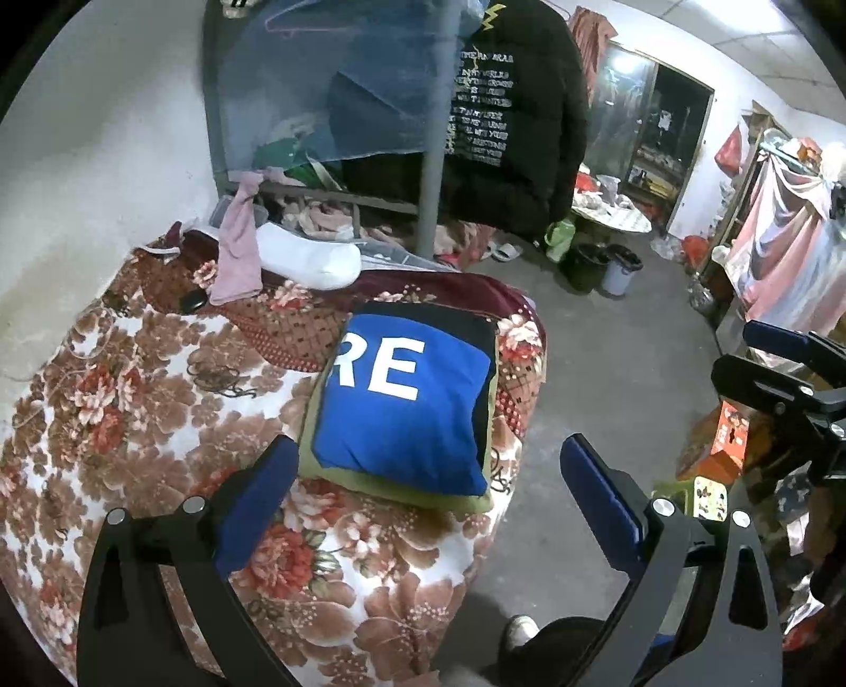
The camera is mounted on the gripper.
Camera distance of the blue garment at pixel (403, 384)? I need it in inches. 19.4 in
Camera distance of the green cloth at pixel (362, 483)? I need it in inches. 17.8 in
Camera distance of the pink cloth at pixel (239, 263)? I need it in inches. 32.0 in
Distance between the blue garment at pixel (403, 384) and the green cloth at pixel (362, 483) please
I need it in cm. 16.4 cm
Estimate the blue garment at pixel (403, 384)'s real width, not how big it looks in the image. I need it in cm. 23.4 cm
